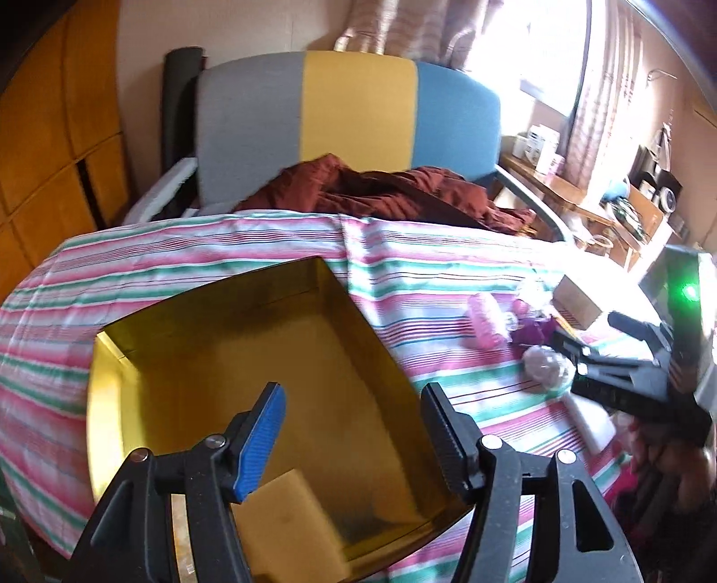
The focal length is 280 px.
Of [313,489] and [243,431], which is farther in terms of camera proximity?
[313,489]

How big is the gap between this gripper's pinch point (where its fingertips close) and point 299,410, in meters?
0.128

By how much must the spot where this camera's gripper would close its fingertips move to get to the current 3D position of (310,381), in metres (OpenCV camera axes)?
(-0.040, 0.030, 0.126)

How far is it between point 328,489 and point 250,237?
35.7 cm

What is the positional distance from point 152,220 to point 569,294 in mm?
926

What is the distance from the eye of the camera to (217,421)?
21.8 cm

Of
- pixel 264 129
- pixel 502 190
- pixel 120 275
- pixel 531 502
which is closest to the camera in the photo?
pixel 531 502

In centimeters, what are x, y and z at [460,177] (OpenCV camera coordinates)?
(27.6, -34.8, 60.5)

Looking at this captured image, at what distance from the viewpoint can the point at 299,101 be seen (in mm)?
689

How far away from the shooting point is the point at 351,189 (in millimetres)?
561

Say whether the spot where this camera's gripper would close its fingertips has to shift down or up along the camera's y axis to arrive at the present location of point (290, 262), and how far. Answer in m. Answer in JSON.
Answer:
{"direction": "up", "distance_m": 0.089}

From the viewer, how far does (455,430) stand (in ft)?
0.267

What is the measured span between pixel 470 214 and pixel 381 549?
0.638 m

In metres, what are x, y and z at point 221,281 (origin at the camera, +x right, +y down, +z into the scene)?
(-0.135, -0.033, 0.261)

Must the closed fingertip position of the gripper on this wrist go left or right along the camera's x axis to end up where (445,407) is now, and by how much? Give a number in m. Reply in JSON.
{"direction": "right", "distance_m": 0.034}

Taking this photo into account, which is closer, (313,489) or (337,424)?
(313,489)

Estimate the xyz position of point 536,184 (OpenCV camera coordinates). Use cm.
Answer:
(77.2, -54.2, 87.6)

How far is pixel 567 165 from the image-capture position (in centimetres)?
106.3

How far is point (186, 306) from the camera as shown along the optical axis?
25.7 centimetres

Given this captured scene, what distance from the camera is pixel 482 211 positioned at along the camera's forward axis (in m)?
0.584

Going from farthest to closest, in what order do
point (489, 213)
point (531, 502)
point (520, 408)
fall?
1. point (489, 213)
2. point (520, 408)
3. point (531, 502)

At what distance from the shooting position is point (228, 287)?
269mm

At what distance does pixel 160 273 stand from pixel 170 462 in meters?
0.371

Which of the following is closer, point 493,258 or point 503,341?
point 503,341

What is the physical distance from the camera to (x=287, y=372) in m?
0.259

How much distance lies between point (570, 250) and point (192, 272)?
2.661ft
